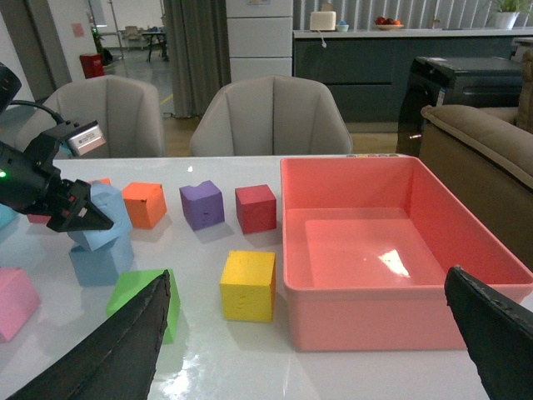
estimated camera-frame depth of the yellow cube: 378 mm
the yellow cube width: 64 mm
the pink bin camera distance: 333 mm
